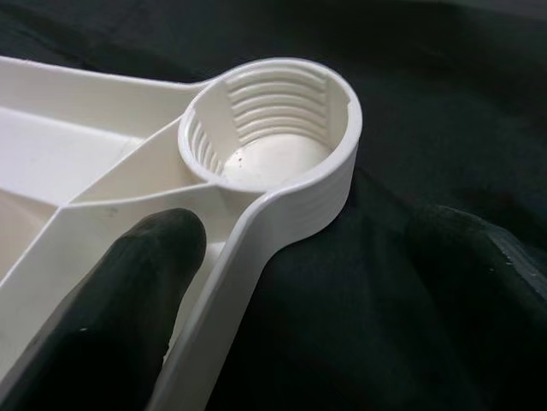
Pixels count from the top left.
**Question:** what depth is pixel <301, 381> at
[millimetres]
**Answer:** 91 mm

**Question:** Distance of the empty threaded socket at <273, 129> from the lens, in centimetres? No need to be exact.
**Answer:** 13 cm

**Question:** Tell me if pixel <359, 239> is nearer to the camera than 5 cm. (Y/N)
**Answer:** N

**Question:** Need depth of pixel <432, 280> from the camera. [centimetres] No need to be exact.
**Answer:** 9 cm

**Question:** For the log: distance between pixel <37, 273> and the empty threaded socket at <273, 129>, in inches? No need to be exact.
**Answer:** 4 in

